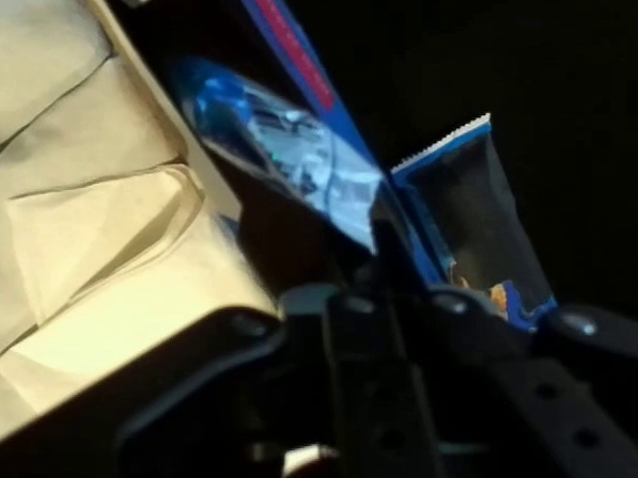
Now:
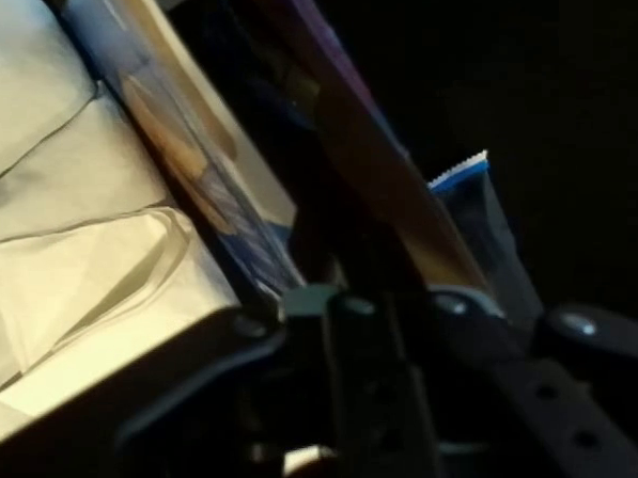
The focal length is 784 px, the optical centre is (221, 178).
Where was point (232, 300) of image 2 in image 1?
[245, 259]
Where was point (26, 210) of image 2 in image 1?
[43, 166]
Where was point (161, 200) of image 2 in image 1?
[176, 157]
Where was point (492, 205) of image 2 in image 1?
[494, 166]
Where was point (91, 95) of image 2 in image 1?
[107, 53]
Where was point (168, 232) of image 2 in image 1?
[182, 188]
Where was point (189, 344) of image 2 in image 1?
on the gripper
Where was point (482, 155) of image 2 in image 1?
[485, 117]
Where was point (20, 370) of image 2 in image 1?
[37, 322]
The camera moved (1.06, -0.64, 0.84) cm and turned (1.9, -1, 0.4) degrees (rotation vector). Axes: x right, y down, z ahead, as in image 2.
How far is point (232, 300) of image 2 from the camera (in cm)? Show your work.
In image 1: (245, 259)
Lens distortion: small
Corrected for the turn = (245, 259) rotated by (-1.9, 1, -0.4) degrees = (259, 285)
Shift in x = 259 - 232 = 27 px
Pixels from centre = 259 - 221 = 38 px
Depth = (focal length * move right - pixels from centre * move ahead) / shift = (784 * 1.06 - 38 * 0.84) / 27 = (831.04 - 31.92) / 27 = 799.12 / 27 = 29.6 cm
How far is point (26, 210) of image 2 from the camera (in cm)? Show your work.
In image 1: (43, 166)
Lens distortion: small
Corrected for the turn = (43, 166) rotated by (-1.9, 1, -0.4) degrees = (57, 193)
Shift in x = 57 - 26 = 31 px
Pixels from centre = 57 - 221 = -164 px
Depth = (focal length * move right - pixels from centre * move ahead) / shift = (784 * 1.06 - (-164) * 0.84) / 31 = (831.04 - (-137.76)) / 31 = 968.8 / 31 = 31.3 cm
